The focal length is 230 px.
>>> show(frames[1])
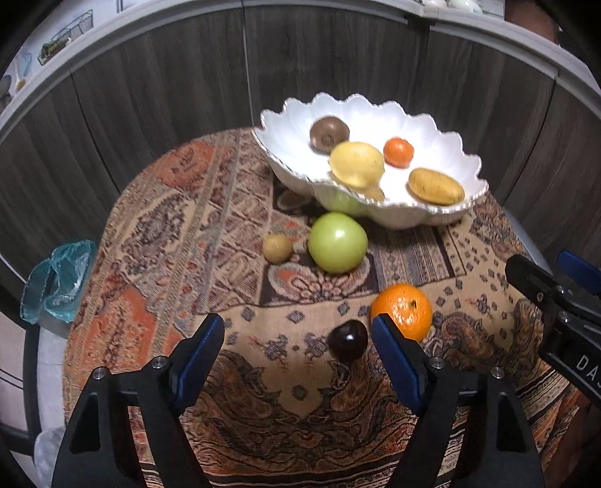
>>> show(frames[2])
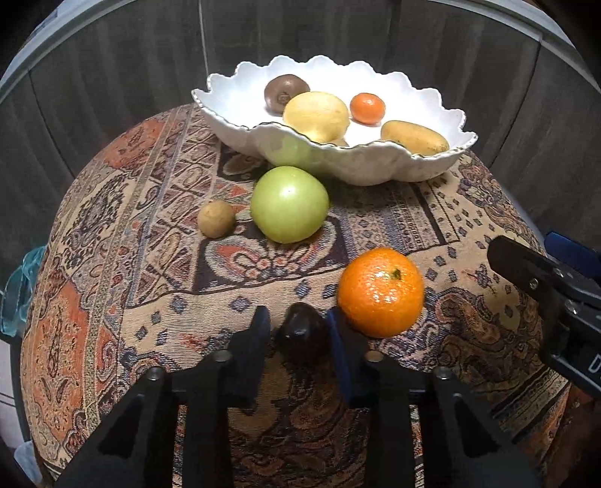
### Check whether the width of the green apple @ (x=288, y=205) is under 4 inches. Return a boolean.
true

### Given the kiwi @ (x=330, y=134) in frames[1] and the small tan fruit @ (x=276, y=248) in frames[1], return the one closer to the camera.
the small tan fruit

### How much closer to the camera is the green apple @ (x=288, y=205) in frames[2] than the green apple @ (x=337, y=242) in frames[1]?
1.8 inches

